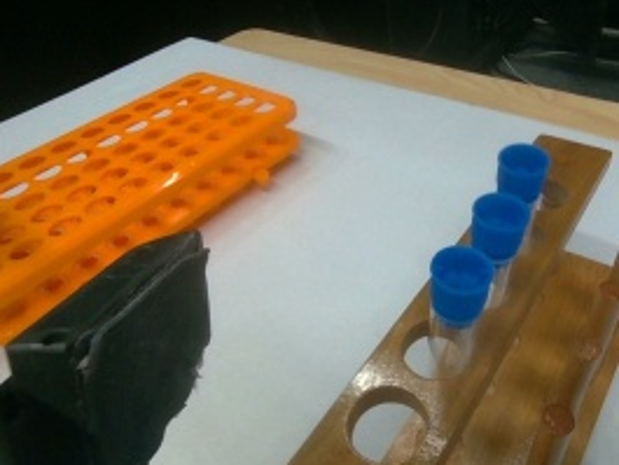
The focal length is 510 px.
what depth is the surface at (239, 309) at About 11.9 inches from the camera.
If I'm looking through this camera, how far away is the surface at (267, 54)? I'd estimate 25.1 inches.
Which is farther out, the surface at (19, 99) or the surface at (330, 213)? Probably the surface at (19, 99).
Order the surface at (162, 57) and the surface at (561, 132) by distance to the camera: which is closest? That's the surface at (561, 132).
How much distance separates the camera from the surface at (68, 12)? Approximately 46.8 inches.
